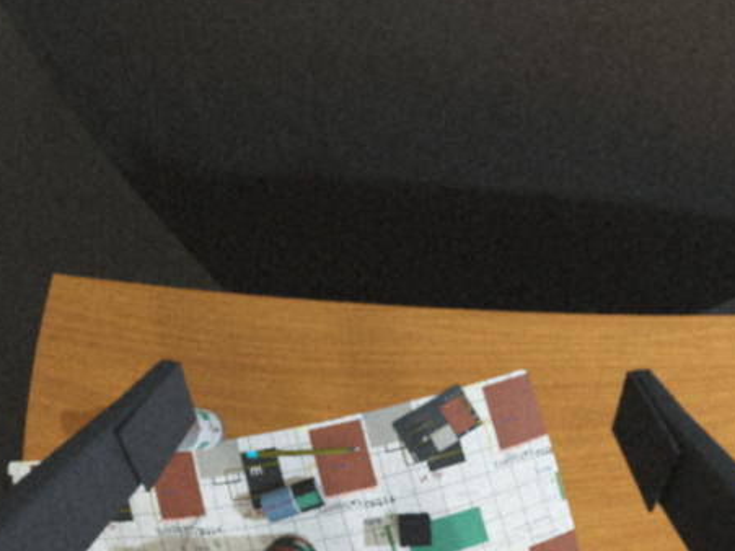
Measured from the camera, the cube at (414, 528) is 0.40 meters away.
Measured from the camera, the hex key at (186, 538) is 0.42 meters away.
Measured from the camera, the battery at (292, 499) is 0.41 meters away.
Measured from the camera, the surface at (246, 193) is 0.74 meters away.
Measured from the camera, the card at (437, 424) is 0.46 meters away.
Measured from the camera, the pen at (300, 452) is 0.45 meters away.
